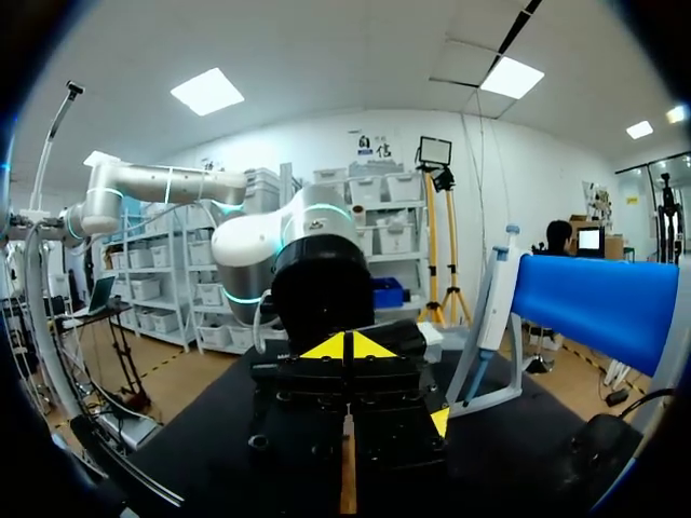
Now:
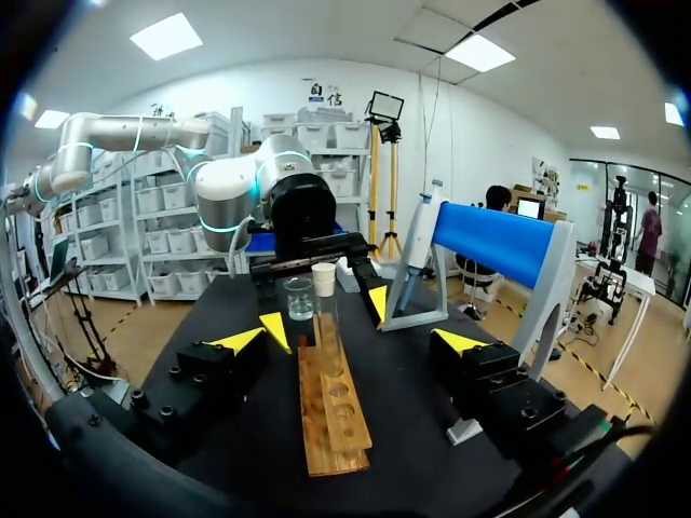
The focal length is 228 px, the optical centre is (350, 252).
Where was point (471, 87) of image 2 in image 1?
[512, 119]
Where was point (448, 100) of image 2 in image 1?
[493, 137]
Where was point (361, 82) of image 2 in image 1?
[407, 130]
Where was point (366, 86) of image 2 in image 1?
[412, 133]
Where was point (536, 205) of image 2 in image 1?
[595, 233]
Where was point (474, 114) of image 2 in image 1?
[520, 148]
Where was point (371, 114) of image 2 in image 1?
[422, 162]
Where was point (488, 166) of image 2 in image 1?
[542, 200]
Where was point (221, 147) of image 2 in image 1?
[272, 204]
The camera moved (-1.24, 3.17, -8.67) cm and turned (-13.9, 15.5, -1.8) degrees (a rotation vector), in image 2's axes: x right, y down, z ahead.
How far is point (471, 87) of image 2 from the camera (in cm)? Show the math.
Match in image 1: (512, 119)
Lens distortion: too large to triangulate
Depth by eye ≈ 223.4 cm
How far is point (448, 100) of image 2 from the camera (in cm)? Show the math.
Match in image 1: (493, 137)
Lens distortion: too large to triangulate
Depth by eye ≈ 233.8 cm
